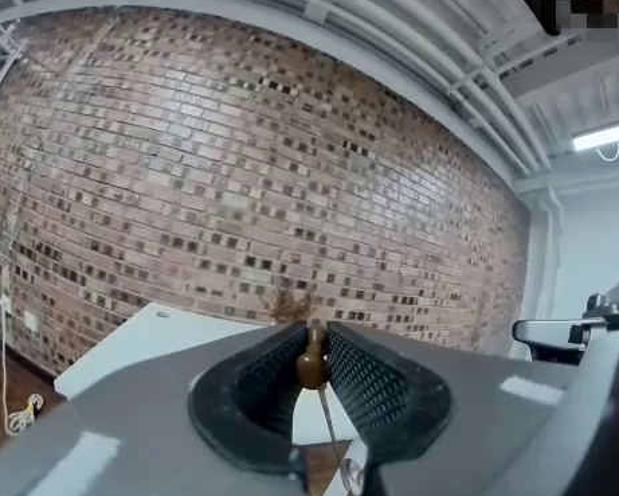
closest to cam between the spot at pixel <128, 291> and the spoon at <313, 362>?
the spoon at <313, 362>
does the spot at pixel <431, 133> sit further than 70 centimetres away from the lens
yes
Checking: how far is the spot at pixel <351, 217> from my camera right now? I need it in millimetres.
~1040 millimetres
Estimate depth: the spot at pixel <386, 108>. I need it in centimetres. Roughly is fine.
~110 centimetres
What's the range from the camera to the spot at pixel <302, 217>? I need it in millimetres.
~956 millimetres
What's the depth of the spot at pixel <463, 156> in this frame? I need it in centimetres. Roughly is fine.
~138 centimetres
